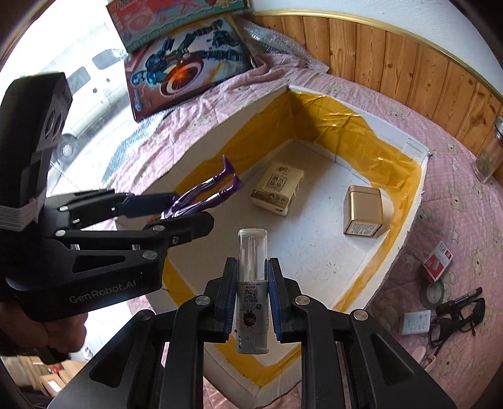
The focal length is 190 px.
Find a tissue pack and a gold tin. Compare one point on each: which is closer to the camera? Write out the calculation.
Tissue pack: pixel (278, 188), depth ≈ 26.6 cm
Gold tin: pixel (364, 215), depth ≈ 20.3 cm
Comparison: 20.3 < 26.6
Answer: gold tin
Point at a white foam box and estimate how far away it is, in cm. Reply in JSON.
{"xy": [405, 220], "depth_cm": 12.1}
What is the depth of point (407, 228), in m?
0.114
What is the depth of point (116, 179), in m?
0.416
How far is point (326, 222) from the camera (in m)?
0.256
